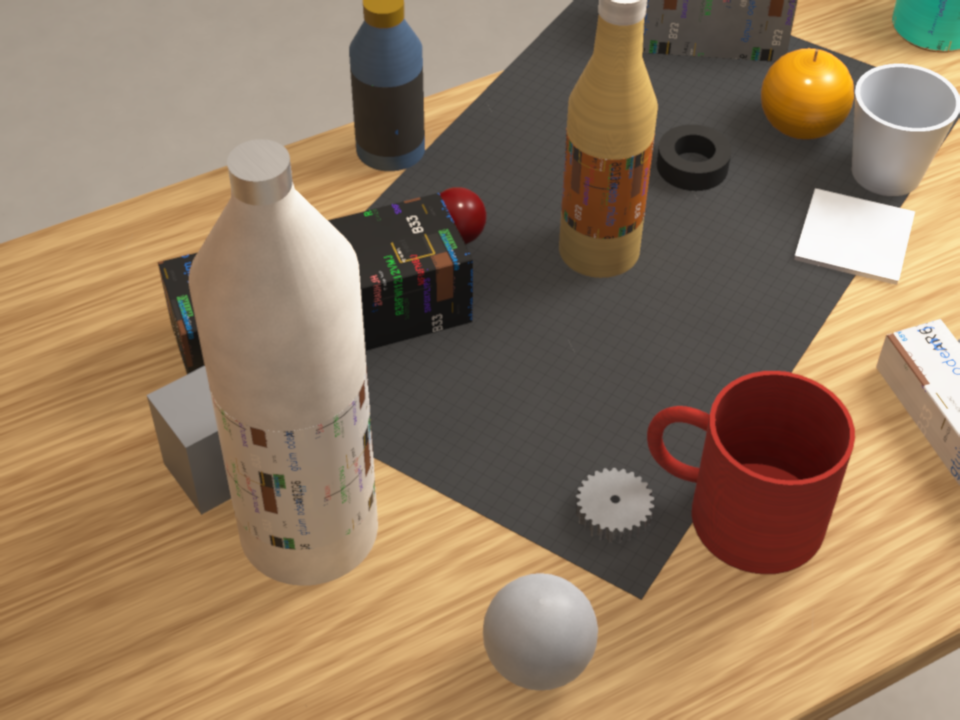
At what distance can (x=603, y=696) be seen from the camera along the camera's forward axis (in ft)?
2.92

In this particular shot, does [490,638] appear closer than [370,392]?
Yes

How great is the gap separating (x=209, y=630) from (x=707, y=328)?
1.335 ft

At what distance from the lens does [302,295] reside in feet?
2.49

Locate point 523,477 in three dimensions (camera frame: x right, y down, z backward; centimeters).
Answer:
(2.8, 7.7, -99.3)

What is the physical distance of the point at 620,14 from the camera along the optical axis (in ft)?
3.12

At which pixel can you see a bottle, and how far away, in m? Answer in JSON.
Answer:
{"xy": [387, 88], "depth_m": 1.120}

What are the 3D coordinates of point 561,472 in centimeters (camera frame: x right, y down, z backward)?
(5.3, 7.4, -99.6)

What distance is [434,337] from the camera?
3.514ft

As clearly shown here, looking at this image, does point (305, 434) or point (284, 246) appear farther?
point (305, 434)

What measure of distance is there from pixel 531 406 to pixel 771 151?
12.78 inches

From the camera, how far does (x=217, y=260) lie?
2.490 feet

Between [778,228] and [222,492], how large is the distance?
0.46 m

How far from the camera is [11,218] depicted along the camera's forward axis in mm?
2296

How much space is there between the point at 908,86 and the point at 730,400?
371 mm

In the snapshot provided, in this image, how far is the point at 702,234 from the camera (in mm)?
1140

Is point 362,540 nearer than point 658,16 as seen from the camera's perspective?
Yes

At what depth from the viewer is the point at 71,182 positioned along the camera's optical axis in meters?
2.35
